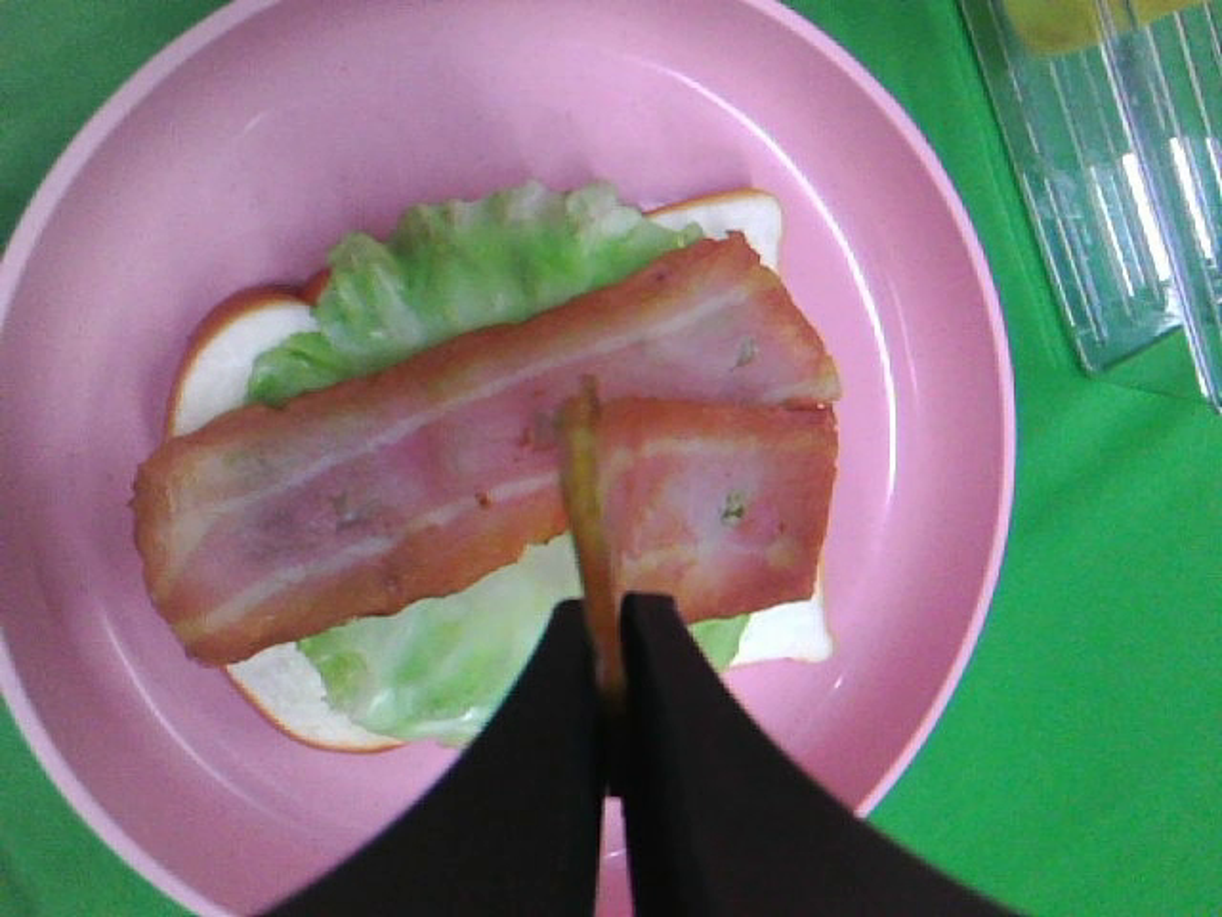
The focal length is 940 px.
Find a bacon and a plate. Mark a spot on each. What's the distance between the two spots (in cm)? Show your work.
Bacon: at (371, 495), depth: about 17.4 cm
Plate: at (287, 125), depth: about 18.1 cm
Difference in the image plane: about 7.2 cm
Depth difference = 18.1 - 17.4 = 0.7 cm
Distance = sqrt(difference in the image plane^2 + depth difference^2) = sqrt(7.2^2 + 0.7^2) = 7.2 cm
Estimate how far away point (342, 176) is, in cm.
18.8
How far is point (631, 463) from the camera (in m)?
0.18
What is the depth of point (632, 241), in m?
0.19
